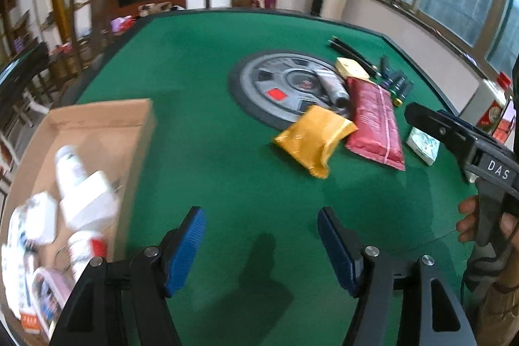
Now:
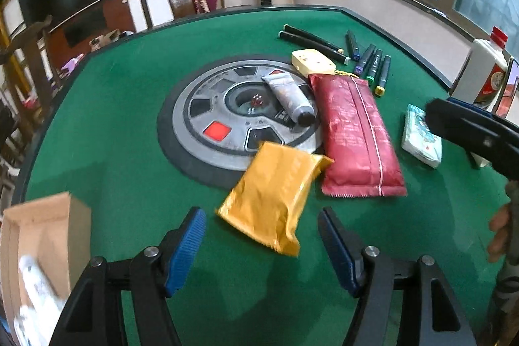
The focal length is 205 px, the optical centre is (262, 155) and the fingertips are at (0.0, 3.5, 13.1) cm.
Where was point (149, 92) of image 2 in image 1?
[218, 56]
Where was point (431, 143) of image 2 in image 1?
[430, 146]
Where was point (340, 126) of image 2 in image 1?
[365, 111]
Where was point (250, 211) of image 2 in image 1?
[298, 143]
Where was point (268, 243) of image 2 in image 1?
[307, 166]
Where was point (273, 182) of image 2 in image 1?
[318, 126]
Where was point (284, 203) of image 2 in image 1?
[323, 140]
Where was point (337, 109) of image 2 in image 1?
[364, 101]
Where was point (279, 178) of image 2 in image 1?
[322, 124]
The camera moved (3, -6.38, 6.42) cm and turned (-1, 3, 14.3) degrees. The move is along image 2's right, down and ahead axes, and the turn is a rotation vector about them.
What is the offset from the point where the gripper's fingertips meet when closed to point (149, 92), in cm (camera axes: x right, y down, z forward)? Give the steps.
Same point in image 1: (218, 56)
Lens distortion: too large to triangulate
Depth ~ 25.6 cm
Right of the camera ~ -16.3 cm
Down from the camera ~ -9.3 cm
From the fingertips = (right, down, depth) - fingertips = (-16.3, -9.3, 25.6) - (0.0, 3.5, 13.1) = (-16.3, -12.8, 12.5) cm
Between the fingers? no
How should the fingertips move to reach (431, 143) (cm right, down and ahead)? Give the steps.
Same point in image 1: (430, 146)
Lens distortion: too large to triangulate
Depth ~ 17.8 cm
Right of the camera ~ 19.7 cm
Down from the camera ~ -1.4 cm
From the fingertips = (right, down, depth) - fingertips = (19.7, -1.4, 17.8) - (0.0, 3.5, 13.1) = (19.7, -4.9, 4.7) cm
Between the fingers? no
